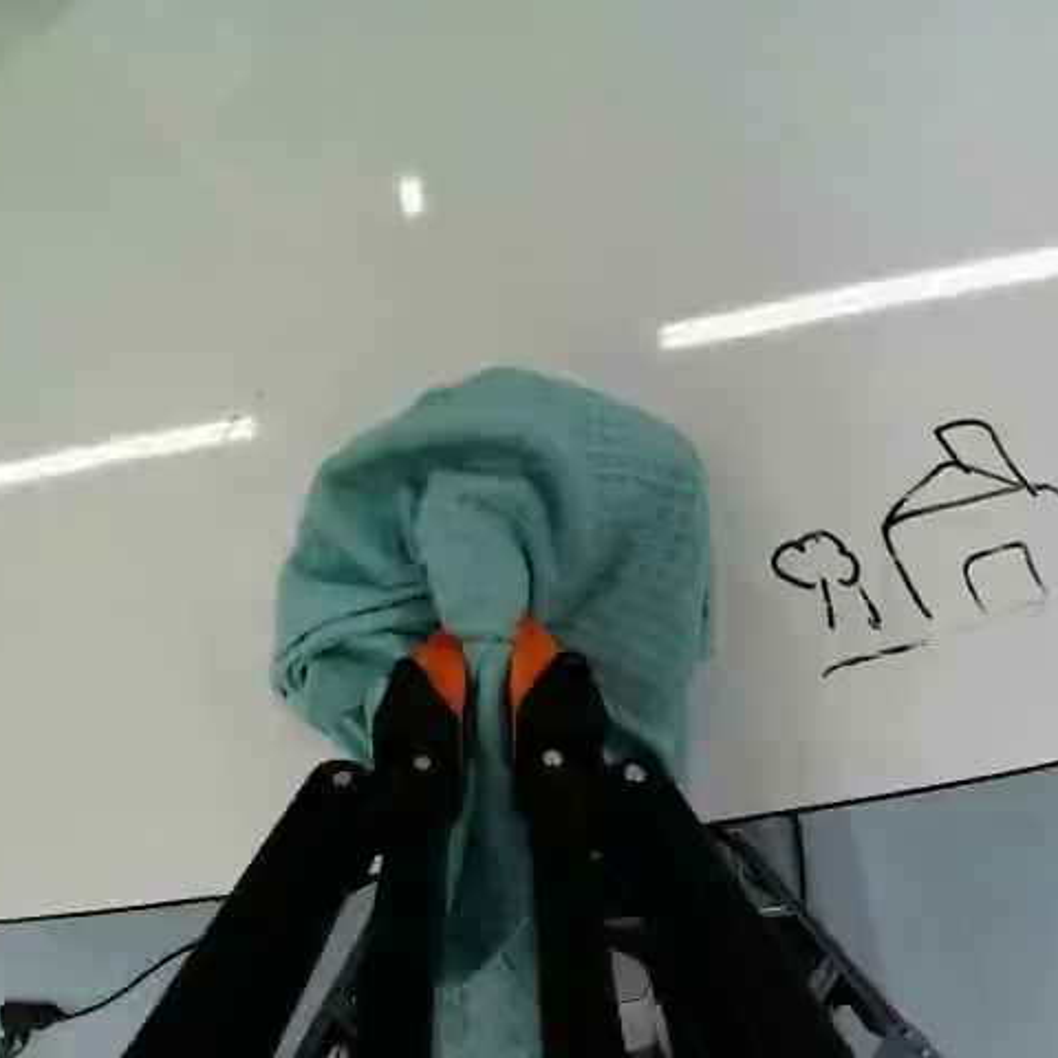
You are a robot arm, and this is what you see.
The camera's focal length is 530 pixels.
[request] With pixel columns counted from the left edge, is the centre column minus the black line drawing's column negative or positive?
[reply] negative
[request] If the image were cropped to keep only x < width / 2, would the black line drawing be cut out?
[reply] yes
